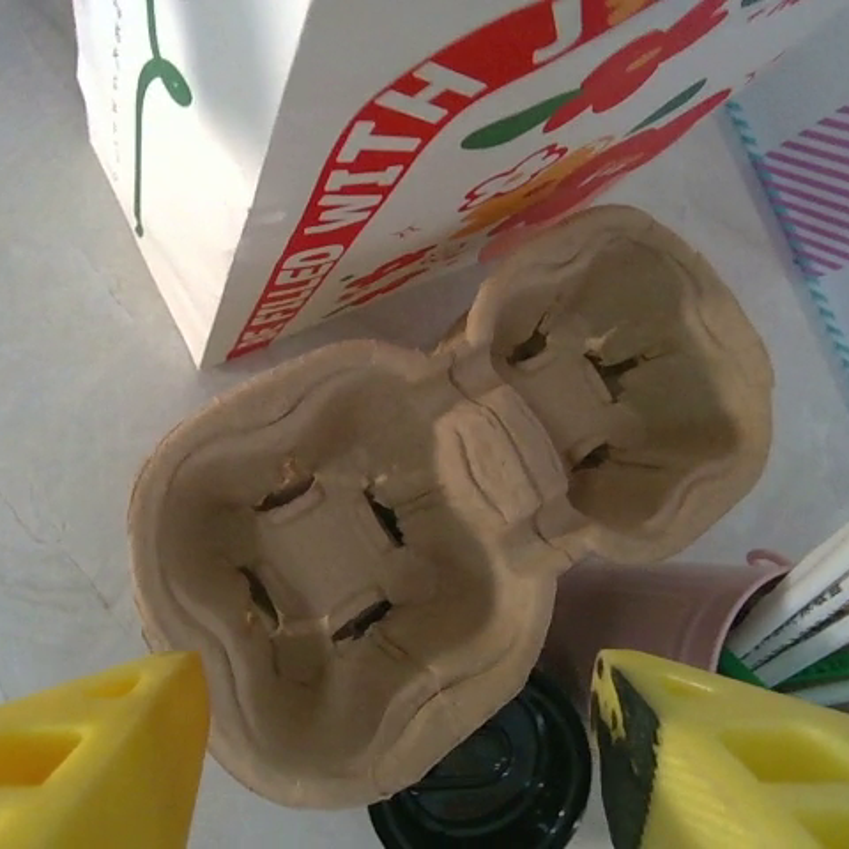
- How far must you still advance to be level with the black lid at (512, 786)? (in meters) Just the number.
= 0.121
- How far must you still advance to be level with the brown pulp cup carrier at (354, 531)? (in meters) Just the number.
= 0.117
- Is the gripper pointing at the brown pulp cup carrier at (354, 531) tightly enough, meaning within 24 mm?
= No.
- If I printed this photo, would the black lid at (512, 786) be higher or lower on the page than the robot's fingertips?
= Lower.
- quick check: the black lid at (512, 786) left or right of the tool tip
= right
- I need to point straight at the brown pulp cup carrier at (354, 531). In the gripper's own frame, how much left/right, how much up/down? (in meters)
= 0.013 left; 0.056 down
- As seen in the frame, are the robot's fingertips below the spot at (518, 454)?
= Yes.
